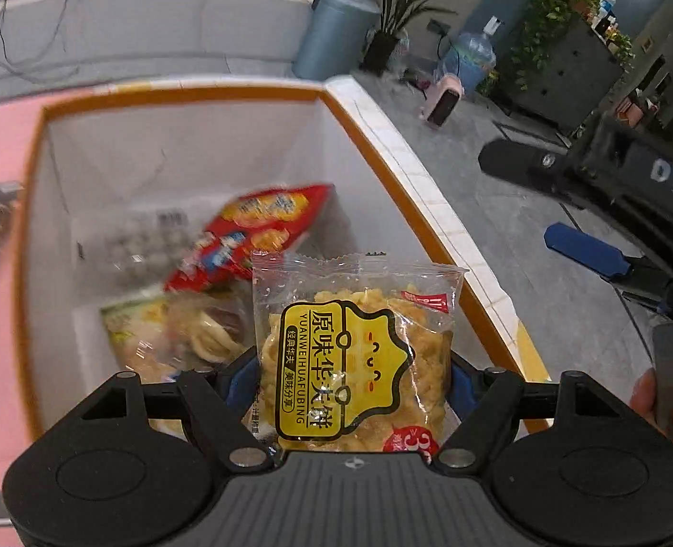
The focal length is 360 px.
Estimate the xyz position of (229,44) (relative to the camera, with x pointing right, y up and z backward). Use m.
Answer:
(-0.458, 0.946, -1.205)

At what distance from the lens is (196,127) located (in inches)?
9.11

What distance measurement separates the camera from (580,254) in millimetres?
164

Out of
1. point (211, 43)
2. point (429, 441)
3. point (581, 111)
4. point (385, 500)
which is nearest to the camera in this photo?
point (385, 500)

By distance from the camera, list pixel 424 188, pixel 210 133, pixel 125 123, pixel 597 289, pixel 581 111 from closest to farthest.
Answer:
pixel 125 123 → pixel 210 133 → pixel 424 188 → pixel 597 289 → pixel 581 111

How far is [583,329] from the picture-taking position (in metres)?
1.133

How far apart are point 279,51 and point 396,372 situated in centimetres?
159.8

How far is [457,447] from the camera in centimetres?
6.3

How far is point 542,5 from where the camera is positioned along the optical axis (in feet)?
5.053

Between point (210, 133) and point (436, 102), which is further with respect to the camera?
point (436, 102)

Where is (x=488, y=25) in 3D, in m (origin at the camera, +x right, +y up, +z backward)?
(0.932, 1.554, -1.671)

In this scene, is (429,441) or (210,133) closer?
(429,441)

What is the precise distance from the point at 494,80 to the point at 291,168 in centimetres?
257.9

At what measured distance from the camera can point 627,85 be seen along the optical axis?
8.577 ft

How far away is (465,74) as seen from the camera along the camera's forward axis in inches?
73.86

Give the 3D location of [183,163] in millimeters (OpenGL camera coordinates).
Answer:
(-119, 84, -248)

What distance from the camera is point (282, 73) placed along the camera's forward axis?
1331 mm

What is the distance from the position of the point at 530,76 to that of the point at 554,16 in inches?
20.09

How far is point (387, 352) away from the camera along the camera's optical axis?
0.386ft

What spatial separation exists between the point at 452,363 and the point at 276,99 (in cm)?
22.4

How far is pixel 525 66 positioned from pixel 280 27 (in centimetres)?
177.3

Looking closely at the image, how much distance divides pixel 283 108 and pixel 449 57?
7.179 feet

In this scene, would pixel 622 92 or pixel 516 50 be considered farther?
pixel 622 92
